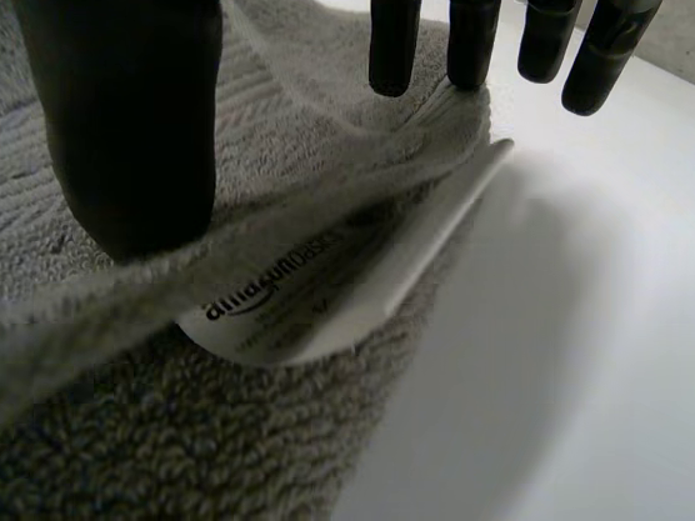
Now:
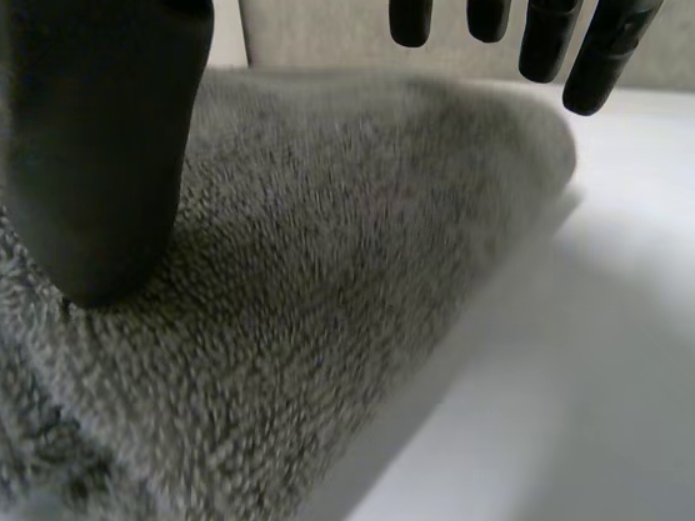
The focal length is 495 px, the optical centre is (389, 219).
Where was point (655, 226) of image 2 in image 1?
[529, 163]
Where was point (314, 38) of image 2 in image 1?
out of view
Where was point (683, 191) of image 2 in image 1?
[574, 142]
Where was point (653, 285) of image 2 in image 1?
[492, 211]
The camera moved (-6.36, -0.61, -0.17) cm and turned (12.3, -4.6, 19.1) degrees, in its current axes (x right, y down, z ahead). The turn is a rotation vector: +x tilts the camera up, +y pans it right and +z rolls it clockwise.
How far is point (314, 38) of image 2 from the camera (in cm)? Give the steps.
In image 1: out of view, so can't triangulate
Estimated depth ≈ 84.7 cm
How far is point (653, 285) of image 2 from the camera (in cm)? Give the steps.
In image 1: (492, 211)
Lens distortion: small
Corrected for the turn = (492, 211) rotated by (-12.3, 4.6, -19.1) degrees = (544, 276)
Parallax in x = 544 − 653 = -109 px
Pixels from centre = 544 − 389 = 155 px
Depth = (focal length × move right − pixels from centre × move ahead) ÷ parallax = (495 × (-6.36) − 155 × (-0.17)) ÷ (-109) = (-3148.2 − (-26.35)) ÷ (-109) = -3121.85 ÷ (-109) = 28.6 cm
